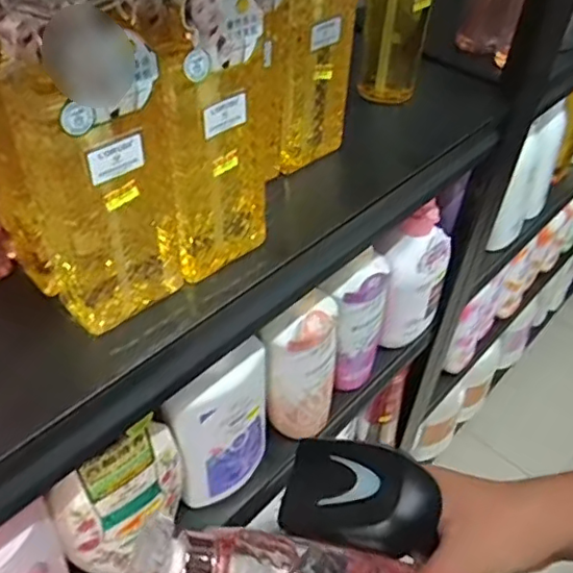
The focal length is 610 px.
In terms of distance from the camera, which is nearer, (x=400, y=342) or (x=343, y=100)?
(x=343, y=100)

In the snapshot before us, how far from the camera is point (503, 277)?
4.188 feet

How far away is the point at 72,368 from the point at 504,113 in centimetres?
52.2

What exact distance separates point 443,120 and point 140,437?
446mm

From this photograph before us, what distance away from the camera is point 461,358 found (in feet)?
4.032

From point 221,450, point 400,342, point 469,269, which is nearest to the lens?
point 221,450

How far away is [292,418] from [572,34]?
1.963ft

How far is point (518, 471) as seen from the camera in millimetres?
1728

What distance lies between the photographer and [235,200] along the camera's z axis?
447 millimetres

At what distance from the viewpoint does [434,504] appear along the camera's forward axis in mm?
401

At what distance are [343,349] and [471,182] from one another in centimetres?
29.3

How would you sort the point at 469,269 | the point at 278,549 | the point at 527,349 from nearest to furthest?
the point at 278,549
the point at 469,269
the point at 527,349

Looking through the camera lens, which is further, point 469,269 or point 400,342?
point 469,269

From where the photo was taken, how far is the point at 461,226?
87.4 centimetres

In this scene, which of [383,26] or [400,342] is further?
[400,342]

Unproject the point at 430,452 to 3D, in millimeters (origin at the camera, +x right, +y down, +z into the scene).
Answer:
(356, 405, 1551)

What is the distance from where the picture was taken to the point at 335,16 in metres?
0.475

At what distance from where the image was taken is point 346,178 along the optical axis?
582 mm

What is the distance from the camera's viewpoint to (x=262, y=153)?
526 millimetres

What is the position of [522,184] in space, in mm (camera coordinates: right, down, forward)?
(374, -163, 960)

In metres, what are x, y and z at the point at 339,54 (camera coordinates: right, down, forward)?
(0.045, -0.200, 0.508)

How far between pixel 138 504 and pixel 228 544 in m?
0.196

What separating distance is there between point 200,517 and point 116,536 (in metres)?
0.126
